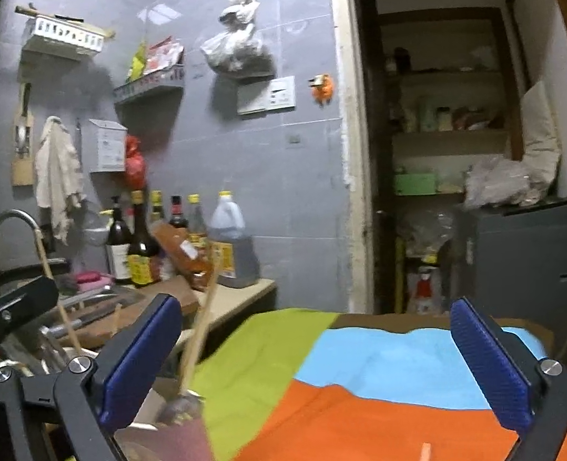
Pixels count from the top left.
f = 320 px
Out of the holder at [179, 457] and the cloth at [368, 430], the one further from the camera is the cloth.
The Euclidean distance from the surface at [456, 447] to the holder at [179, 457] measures 26.0 cm.
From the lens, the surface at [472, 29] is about 151.9 cm away.
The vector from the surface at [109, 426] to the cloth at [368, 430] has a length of 32.3 cm.
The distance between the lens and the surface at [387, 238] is 150.0 cm.
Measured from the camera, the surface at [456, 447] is 24.0 cm away.
